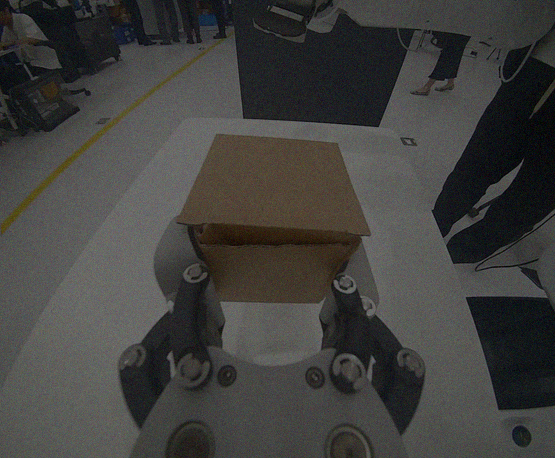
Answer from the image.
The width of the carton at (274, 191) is 8.2 cm.
